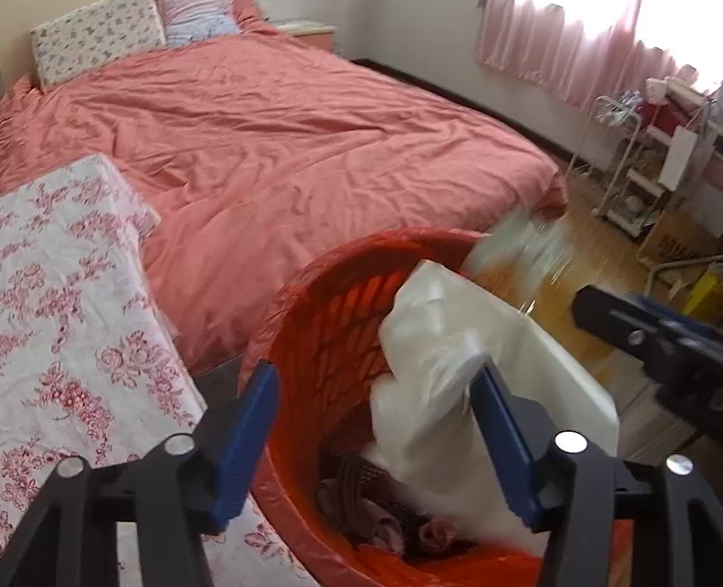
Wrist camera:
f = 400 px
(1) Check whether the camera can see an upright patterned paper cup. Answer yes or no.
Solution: No
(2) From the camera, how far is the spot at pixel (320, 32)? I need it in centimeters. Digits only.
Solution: 197.7
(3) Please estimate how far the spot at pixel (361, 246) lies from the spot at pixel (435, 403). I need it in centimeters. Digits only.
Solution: 18.3
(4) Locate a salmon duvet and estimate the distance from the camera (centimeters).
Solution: (282, 142), 88.8 centimetres
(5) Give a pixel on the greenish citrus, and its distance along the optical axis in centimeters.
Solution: No greenish citrus visible
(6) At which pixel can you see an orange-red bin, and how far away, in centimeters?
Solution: (313, 328), 28.3 centimetres
